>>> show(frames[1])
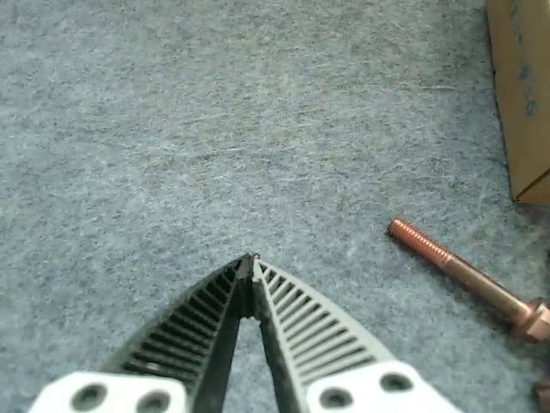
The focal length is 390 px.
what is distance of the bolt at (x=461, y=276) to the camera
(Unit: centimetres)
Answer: 16.8 centimetres.
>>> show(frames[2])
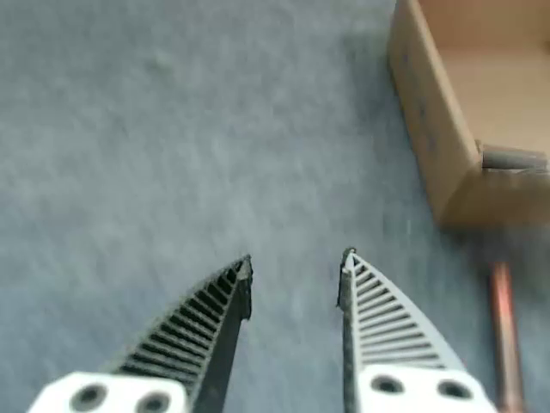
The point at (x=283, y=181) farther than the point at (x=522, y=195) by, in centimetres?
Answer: 6.5 centimetres.
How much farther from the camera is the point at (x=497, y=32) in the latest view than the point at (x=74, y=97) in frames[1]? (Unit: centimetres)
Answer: 4.4 centimetres.
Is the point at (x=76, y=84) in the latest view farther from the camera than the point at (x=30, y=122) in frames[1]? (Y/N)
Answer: Y.
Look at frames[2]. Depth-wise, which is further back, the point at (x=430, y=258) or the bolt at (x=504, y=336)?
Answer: The point at (x=430, y=258).
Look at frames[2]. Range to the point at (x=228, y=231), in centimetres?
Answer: 22.1 centimetres.
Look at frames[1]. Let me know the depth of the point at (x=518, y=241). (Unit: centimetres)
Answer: 18.3 centimetres.
